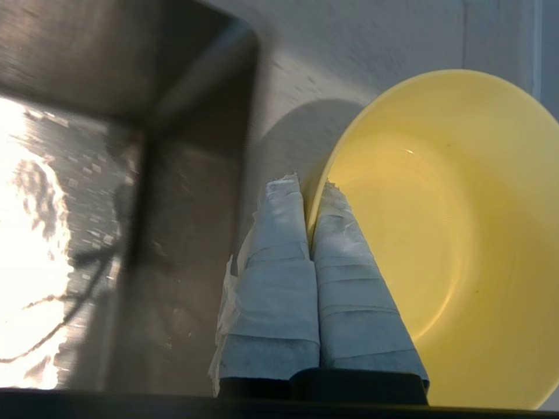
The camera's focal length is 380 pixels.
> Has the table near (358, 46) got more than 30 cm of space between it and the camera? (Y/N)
N.
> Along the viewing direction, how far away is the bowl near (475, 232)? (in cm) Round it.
21
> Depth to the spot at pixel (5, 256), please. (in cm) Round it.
32
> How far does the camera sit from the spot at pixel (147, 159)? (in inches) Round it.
15
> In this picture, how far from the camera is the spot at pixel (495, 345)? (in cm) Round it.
19
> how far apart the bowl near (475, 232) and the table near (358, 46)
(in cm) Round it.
14
